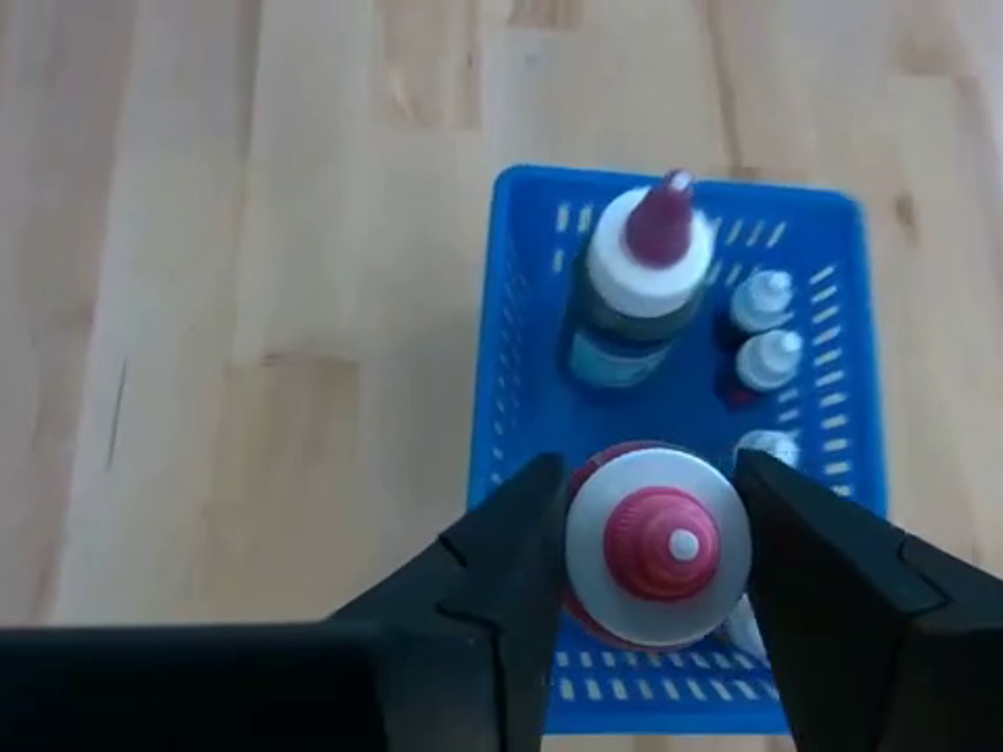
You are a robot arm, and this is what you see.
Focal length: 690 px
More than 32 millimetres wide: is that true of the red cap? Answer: no
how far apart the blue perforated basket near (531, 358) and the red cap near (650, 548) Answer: They're about 156 millimetres apart.
